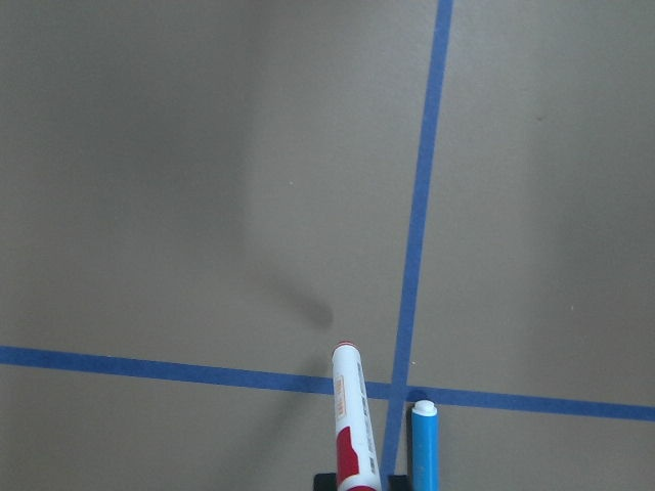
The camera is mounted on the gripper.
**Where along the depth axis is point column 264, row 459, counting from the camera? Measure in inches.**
11.1 inches.

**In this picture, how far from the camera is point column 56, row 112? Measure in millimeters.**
266 millimeters.

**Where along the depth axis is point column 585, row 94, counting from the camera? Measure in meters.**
0.317 meters.

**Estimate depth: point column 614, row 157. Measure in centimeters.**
32.0 centimeters.

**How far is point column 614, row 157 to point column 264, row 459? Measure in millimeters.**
300 millimeters.

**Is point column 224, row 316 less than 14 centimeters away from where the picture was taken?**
No.

